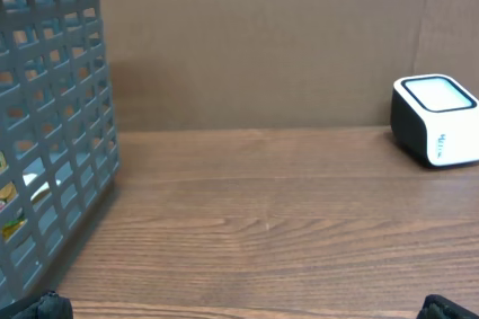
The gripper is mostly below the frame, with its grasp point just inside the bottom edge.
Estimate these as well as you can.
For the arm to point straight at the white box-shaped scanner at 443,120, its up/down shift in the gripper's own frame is 5 cm down.
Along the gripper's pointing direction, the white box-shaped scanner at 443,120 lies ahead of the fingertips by 35 cm.
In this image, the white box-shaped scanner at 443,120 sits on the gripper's right.
